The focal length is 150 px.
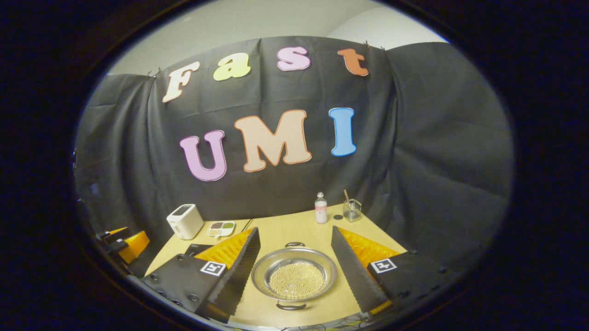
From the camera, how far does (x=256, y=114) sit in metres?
0.722

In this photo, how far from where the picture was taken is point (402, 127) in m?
0.771

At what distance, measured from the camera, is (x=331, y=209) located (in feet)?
2.856

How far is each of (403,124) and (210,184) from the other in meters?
1.276

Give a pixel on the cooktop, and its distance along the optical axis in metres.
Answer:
(195, 249), 0.480 metres

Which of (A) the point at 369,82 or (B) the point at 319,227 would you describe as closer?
(B) the point at 319,227

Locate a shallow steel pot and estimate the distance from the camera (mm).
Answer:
[294, 276], 390 mm

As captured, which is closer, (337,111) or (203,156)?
(203,156)

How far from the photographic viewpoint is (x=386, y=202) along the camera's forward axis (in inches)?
37.18

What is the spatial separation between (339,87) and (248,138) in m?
0.659

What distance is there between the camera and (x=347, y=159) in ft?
2.916

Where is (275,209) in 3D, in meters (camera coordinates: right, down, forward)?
(-0.114, 0.273, 0.847)

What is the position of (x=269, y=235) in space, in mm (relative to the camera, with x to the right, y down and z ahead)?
(-128, 376, 663)

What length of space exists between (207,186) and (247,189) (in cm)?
23.2

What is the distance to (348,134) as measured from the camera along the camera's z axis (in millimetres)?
833

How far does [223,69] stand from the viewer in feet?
2.005

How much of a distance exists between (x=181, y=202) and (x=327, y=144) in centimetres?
95.6

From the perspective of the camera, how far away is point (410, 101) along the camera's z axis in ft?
2.150

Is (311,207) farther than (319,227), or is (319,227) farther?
(311,207)
